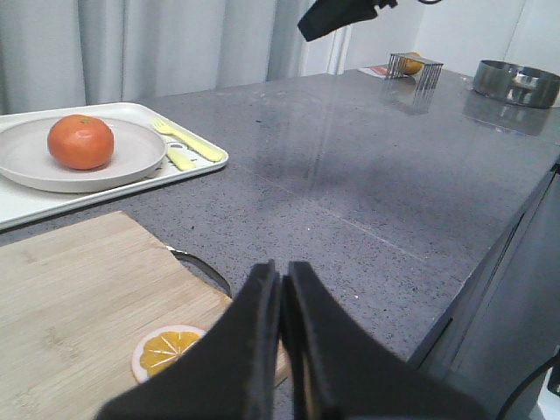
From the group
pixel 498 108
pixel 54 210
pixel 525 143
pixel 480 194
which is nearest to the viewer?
pixel 54 210

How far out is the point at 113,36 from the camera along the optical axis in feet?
2.38

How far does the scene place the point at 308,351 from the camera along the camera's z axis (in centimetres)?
7.7

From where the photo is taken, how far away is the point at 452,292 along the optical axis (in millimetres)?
427

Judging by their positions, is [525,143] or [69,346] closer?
[69,346]

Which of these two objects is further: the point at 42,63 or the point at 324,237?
the point at 42,63

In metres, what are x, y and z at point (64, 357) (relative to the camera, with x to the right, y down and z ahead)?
(-0.142, 0.109, 0.284)

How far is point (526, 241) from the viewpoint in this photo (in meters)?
0.98

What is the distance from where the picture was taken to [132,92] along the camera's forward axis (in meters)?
0.80

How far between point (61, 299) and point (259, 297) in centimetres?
28.5

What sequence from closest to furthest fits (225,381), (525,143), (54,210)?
(225,381) < (54,210) < (525,143)

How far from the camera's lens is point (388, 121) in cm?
92.0

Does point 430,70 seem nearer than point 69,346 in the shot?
No

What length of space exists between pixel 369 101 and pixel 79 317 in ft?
2.91

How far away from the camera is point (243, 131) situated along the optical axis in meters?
0.74

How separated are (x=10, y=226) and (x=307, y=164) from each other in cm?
38.9

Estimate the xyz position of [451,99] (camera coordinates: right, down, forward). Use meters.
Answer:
(0.475, -0.255, 1.205)

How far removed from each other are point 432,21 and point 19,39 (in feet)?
4.25

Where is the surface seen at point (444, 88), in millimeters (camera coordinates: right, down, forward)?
(497, -310, 1315)

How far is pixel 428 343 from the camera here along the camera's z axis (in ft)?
1.25

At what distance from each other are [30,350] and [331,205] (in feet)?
1.18

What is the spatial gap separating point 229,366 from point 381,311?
1.123 ft

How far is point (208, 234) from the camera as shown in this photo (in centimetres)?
45.1
